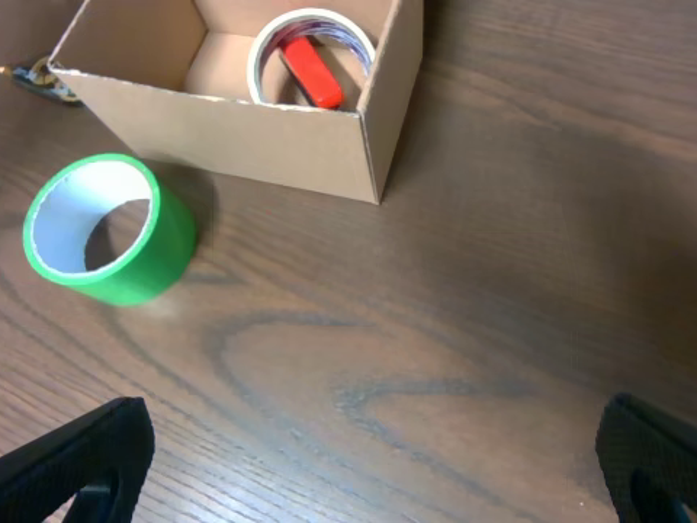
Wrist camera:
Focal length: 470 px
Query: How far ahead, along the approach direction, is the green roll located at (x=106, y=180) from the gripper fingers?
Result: 239 mm
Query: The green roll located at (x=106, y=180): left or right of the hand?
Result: left
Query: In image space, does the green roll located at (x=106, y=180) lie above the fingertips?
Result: yes
